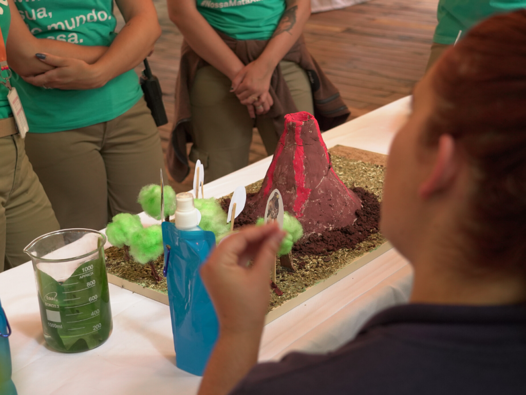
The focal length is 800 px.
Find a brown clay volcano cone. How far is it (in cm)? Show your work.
Position in the image: (307, 179)
Endpoints: (285, 115), (330, 228)
Apparent size = √((330 - 285)² + (228 - 115)²) = 122 px
Actual size ≈ 19.1 cm
Distance = focal length · actual size / apparent size = 800 · 19.1 / 122 = 125.2 cm
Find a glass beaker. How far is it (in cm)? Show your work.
Position in the image: (72, 288)
Endpoints: (64, 230), (80, 350)
Apparent size = √((80 - 64)² + (350 - 230)²) = 121 px
Actual size ≈ 15.2 cm
Distance = focal length · actual size / apparent size = 800 · 15.2 / 121 = 100.5 cm
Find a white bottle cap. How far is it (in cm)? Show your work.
Position in the image: (185, 212)
Endpoints: (183, 192), (188, 228)
Apparent size = √((188 - 183)² + (228 - 192)²) = 36 px
Actual size ≈ 4.4 cm
Distance = focal length · actual size / apparent size = 800 · 4.4 / 36 = 97.8 cm
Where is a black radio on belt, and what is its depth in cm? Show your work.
Position in the image: (153, 95)
Endpoints: (144, 59), (162, 125)
Apparent size = √((162 - 144)² + (125 - 59)²) = 68 px
Actual size ≈ 14.5 cm
Distance = focal length · actual size / apparent size = 800 · 14.5 / 68 = 170.6 cm
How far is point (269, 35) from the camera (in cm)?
172.6
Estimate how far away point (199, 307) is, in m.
0.954
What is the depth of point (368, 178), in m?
1.437
